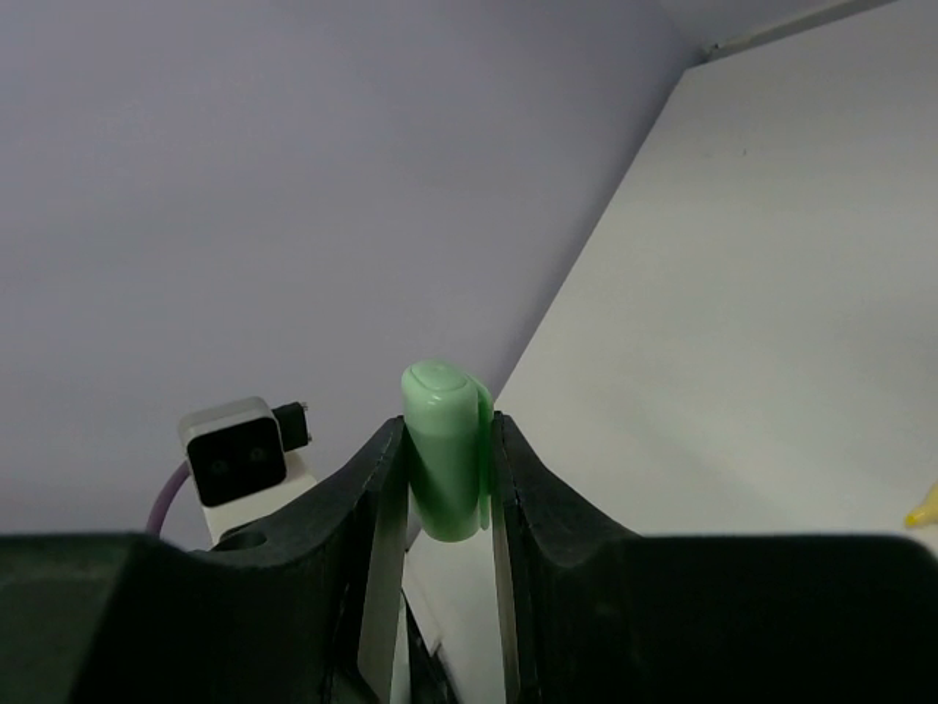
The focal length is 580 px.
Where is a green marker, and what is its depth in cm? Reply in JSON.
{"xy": [447, 407], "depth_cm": 12.4}
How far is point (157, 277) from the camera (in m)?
0.58
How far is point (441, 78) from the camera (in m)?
0.63
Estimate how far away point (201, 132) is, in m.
0.56
